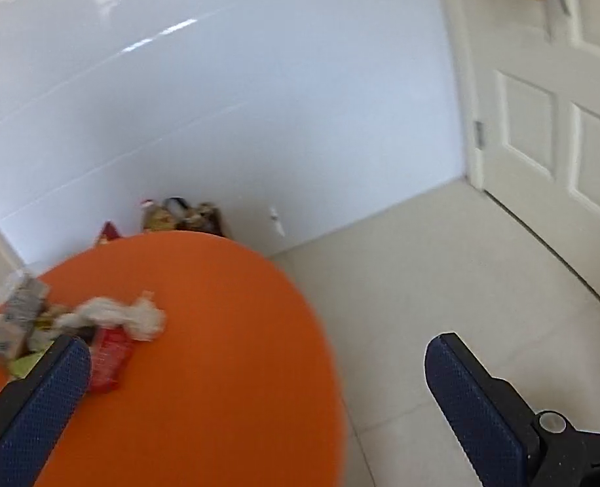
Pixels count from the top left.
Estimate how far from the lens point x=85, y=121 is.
Point x=85, y=121 sits about 1.05 m away.
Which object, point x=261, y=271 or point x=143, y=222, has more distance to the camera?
Point x=143, y=222, it's more distant.
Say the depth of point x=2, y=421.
Looks like 0.06 m.
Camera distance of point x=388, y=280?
The camera is 1.26 m from point x=388, y=280.
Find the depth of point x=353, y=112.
The camera is 1.26 m from point x=353, y=112.
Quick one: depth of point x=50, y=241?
Approximately 1.22 m.
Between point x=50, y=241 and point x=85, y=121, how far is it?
Best guess: 0.47 m.
